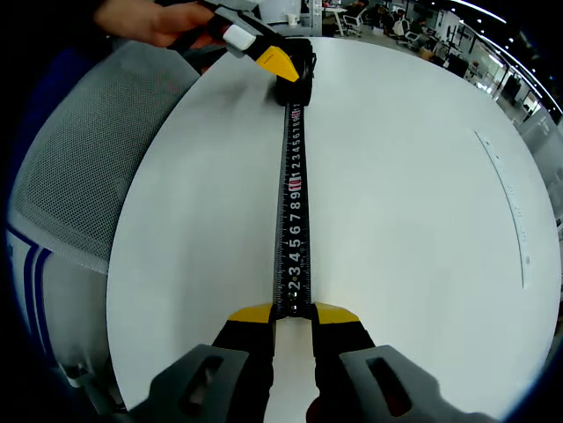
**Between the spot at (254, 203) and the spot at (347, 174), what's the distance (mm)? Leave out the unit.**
90

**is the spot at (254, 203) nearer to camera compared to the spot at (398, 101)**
Yep

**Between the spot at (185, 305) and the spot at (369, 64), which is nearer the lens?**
spot at (185, 305)

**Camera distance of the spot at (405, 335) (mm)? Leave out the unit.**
110

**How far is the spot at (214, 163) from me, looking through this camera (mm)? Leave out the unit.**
186

